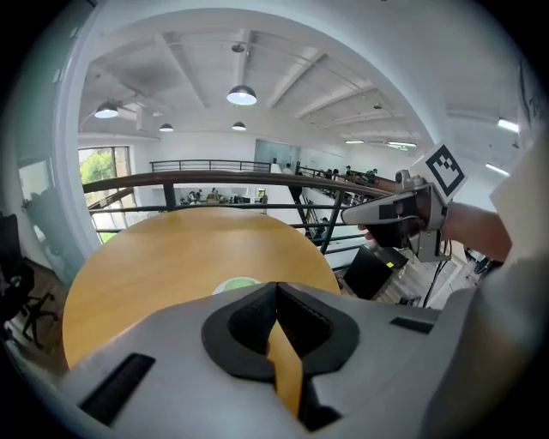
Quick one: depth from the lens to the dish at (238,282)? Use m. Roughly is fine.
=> Approximately 0.3m
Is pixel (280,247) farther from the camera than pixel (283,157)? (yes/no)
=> No
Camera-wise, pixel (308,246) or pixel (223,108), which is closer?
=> Pixel (308,246)
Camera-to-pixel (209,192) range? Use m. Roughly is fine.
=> Approximately 5.6m
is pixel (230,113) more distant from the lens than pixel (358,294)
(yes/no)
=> Yes
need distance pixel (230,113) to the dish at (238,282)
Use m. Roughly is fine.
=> Approximately 7.0m
